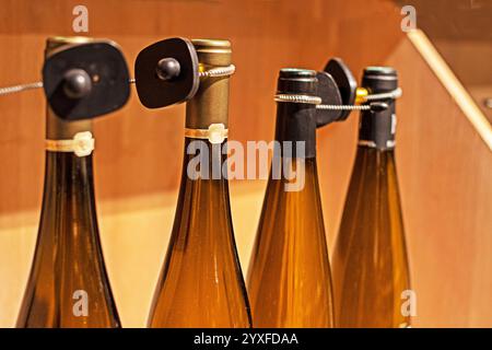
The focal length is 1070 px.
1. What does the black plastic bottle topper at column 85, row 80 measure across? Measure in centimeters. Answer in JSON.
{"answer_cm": 4.8}
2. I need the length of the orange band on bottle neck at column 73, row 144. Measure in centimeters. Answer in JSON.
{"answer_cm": 3.2}
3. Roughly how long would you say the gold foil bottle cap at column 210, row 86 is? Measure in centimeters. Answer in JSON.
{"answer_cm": 6.1}
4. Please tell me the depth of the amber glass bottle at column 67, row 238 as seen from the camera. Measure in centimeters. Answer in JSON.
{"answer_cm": 75.6}
